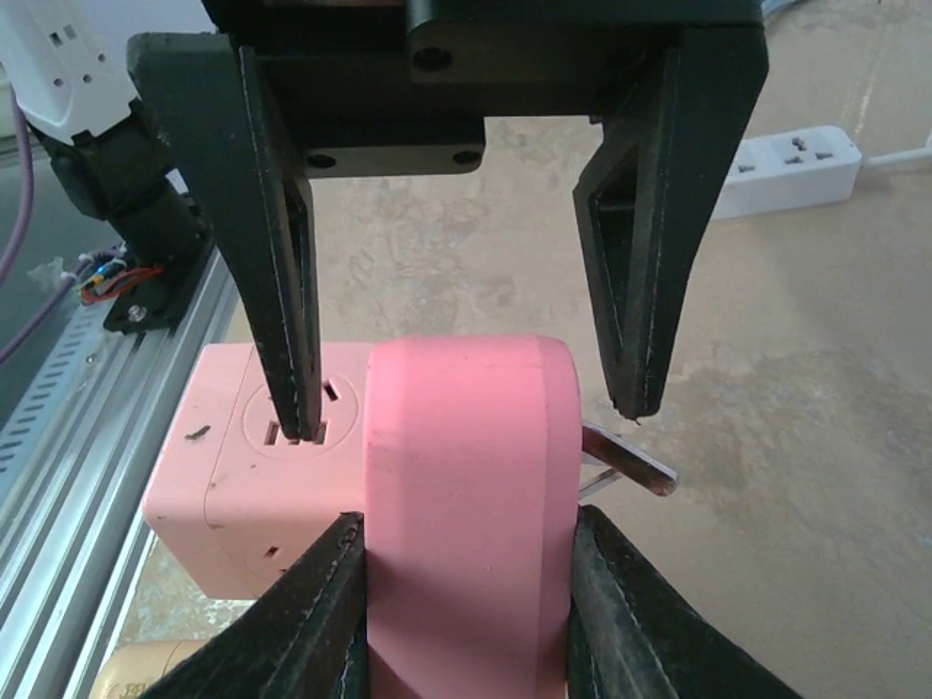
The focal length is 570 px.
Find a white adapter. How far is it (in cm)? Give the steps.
Pixel: (801, 168)
Endpoints: (779, 134), (791, 209)
Size in the image = √((791 − 779)² + (209 − 134)²) = 76 px
Actual size ≈ 5.5 cm
Depth = focal length × actual size / size in the image = 570 × 5.5 / 76 = 41.2 cm
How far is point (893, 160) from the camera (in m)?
0.404
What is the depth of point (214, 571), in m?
0.155
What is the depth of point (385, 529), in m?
0.079
